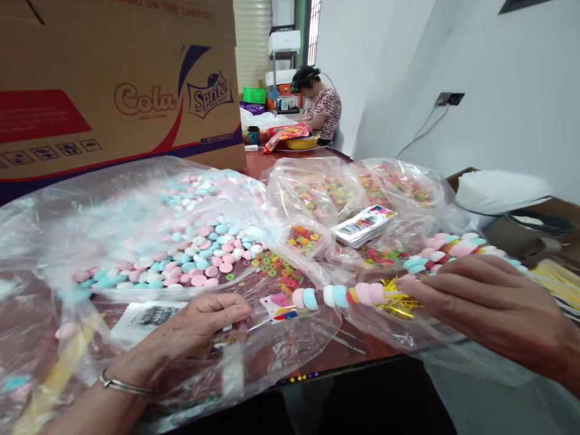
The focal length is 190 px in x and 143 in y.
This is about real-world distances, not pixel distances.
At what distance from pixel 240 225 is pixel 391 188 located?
40.0cm

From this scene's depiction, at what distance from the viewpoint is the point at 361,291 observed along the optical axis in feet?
0.651

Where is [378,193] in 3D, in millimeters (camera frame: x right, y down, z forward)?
(242, -86, 546)

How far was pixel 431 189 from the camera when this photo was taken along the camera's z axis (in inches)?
20.03

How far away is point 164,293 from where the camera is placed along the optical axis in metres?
0.308

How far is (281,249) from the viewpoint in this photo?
363 mm

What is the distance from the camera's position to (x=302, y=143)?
41.40 inches

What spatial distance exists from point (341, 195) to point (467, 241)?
26.7 centimetres

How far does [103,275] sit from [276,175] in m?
0.440

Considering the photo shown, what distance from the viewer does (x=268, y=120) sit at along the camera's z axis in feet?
4.998

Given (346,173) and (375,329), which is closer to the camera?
(375,329)

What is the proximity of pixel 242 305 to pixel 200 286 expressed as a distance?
0.484 feet

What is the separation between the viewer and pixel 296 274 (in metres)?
0.361

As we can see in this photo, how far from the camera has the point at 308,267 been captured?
338 millimetres

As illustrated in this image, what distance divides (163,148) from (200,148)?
0.132 meters

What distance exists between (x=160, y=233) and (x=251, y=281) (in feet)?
0.723

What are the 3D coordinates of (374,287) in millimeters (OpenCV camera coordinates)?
(83, 92, 197)

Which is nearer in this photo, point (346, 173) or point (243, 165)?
point (346, 173)

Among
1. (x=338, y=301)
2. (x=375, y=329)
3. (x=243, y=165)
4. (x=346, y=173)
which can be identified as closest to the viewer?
(x=338, y=301)

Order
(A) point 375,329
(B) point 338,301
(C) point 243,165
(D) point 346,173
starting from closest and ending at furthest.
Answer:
(B) point 338,301 < (A) point 375,329 < (D) point 346,173 < (C) point 243,165

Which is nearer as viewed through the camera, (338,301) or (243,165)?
(338,301)

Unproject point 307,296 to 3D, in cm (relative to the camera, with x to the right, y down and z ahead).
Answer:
(1.8, 11.6, 21.4)

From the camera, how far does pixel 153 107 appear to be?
0.446 meters
